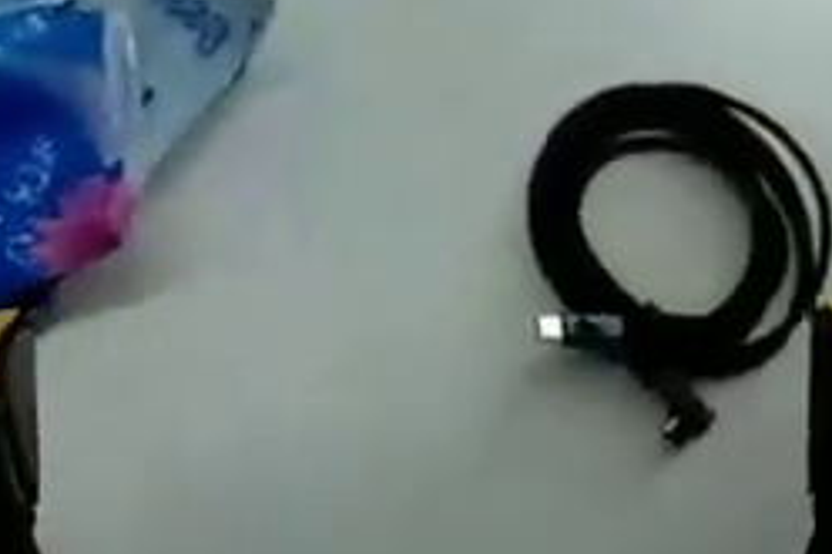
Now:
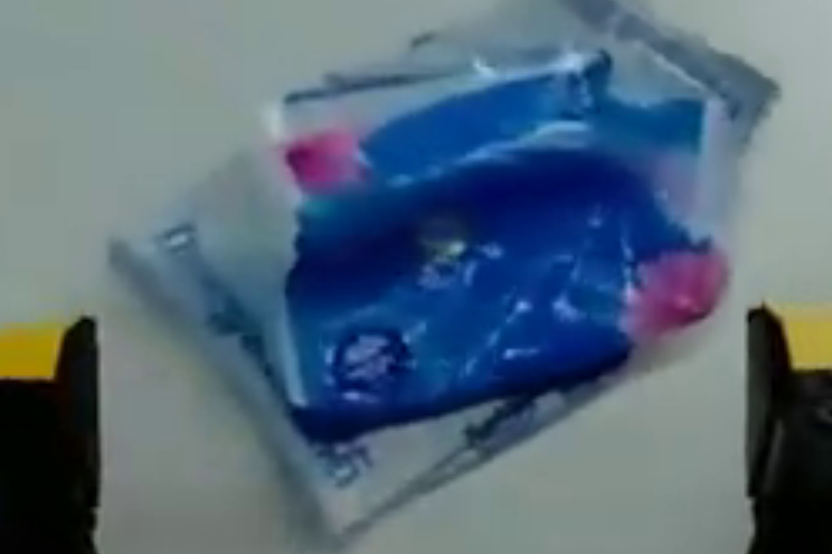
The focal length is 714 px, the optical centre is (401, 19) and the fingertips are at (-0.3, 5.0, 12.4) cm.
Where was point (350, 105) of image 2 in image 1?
out of view
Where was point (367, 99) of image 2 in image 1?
out of view
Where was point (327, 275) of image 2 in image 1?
out of view
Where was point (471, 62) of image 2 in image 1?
out of view
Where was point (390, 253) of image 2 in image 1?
out of view
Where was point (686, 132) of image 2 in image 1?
[92, 49]
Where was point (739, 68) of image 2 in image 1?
out of view
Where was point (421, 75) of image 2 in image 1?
out of view
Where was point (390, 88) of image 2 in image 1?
out of view
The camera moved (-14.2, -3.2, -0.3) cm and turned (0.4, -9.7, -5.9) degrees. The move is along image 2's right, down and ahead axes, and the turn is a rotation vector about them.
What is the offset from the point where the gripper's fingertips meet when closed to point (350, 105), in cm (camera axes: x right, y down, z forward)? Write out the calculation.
Same point in image 1: out of view, so can't triangulate
Depth by eye ≈ 23.6 cm
Right of the camera = (x − centre x) × depth / focal length = (350 − 401) × 23.6 / 714 = -1.7 cm
Down from the camera = (y − centre y) × depth / focal length = (105 − 19) × 23.6 / 714 = 2.8 cm
Offset = (right, down, depth) − fingertips = (-1.7, 2.8, 23.6) − (-0.3, 5.0, 12.4) = (-1.4, -2.2, 11.2) cm
Between the fingers? no
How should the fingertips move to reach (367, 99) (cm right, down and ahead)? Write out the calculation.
Same point in image 1: out of view, so can't triangulate
Depth by eye ≈ 23.8 cm
Right of the camera = (x − centre x) × depth / focal length = (367 − 401) × 23.8 / 714 = -1.1 cm
Down from the camera = (y − centre y) × depth / focal length = (99 − 19) × 23.8 / 714 = 2.7 cm
Offset = (right, down, depth) − fingertips = (-1.1, 2.7, 23.8) − (-0.3, 5.0, 12.4) = (-0.8, -2.3, 11.4) cm
Between the fingers? no
